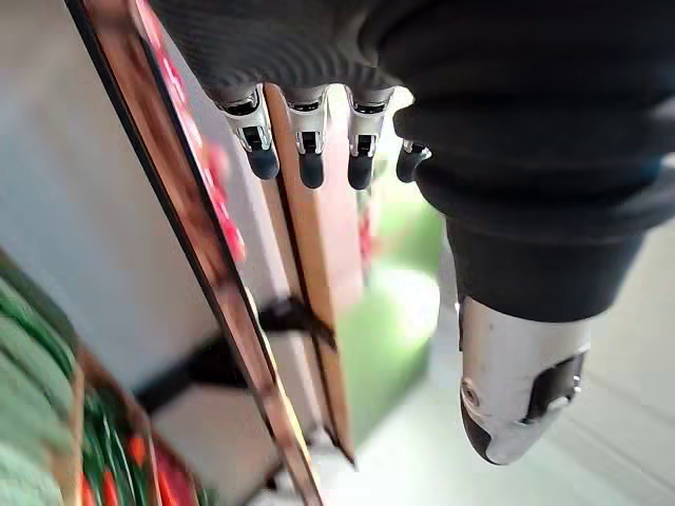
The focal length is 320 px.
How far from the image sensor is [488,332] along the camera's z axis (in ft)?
0.255

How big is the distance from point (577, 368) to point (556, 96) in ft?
0.214

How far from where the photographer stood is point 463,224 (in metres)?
0.065

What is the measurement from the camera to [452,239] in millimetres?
74

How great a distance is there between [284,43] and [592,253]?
73mm

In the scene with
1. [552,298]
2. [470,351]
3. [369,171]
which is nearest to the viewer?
[552,298]

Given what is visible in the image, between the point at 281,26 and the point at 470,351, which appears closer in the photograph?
the point at 281,26

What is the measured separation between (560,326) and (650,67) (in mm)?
49

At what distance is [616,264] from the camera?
2.38 inches

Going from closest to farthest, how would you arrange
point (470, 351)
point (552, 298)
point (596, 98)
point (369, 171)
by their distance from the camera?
1. point (596, 98)
2. point (552, 298)
3. point (470, 351)
4. point (369, 171)

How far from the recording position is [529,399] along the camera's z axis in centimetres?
8.3

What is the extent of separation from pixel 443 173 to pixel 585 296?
0.038 m

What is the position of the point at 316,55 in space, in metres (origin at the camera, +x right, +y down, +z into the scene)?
(-0.006, -0.045, 0.069)

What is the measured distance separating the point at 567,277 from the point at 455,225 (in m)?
0.024

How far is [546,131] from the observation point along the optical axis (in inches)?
1.82

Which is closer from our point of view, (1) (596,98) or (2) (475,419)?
(1) (596,98)

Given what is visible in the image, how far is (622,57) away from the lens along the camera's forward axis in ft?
0.132

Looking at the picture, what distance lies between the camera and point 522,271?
6.4cm

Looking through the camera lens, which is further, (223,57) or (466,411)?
(466,411)

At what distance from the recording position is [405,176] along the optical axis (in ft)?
0.518

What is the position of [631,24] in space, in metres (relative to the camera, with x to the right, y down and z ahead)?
(0.034, -0.029, 0.038)

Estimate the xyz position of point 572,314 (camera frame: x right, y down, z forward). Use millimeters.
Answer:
(47, 11, 67)
